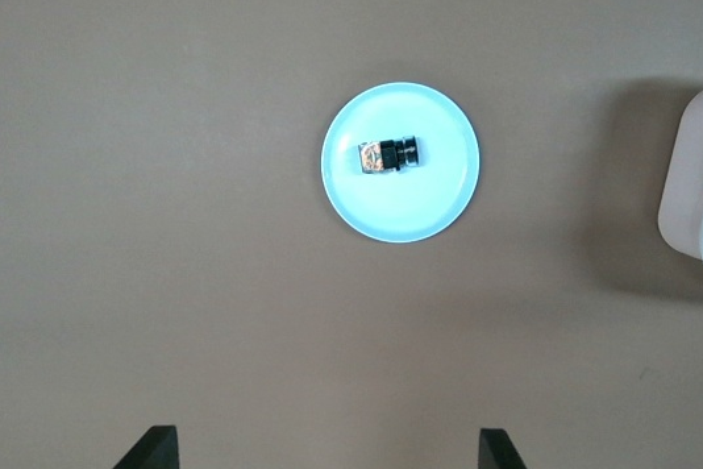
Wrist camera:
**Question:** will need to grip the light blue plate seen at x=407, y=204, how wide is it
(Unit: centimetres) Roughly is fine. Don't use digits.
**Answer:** Eighteen centimetres

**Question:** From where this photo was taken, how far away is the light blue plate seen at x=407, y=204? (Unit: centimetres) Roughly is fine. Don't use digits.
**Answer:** Sixty-two centimetres

